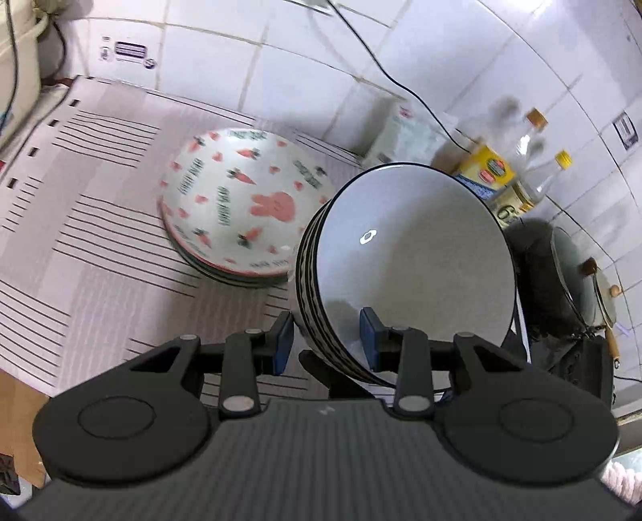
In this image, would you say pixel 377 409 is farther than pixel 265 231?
No

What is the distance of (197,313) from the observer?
10.43 inches

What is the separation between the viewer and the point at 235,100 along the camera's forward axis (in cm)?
40.9

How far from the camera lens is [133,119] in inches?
13.06

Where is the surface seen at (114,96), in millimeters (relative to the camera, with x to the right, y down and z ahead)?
(-324, -240, 332)

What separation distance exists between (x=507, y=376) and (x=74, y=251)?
347mm

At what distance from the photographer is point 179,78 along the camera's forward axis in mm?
365

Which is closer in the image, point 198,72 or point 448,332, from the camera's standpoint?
point 448,332

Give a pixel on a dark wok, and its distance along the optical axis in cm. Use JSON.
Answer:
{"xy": [561, 276], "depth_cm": 46.5}

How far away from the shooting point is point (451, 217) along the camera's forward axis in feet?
0.597

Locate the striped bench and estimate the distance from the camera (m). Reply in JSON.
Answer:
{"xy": [100, 224], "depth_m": 0.254}

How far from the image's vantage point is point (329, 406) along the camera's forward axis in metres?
0.061

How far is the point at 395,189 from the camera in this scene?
0.179 meters

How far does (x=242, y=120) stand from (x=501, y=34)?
1.340ft

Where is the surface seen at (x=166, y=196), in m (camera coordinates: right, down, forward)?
(-0.156, -0.055, 0.264)

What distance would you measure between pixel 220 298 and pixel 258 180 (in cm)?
14.9

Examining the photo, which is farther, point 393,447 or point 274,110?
point 274,110

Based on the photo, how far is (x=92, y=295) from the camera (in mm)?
221

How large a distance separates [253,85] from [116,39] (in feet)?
0.804
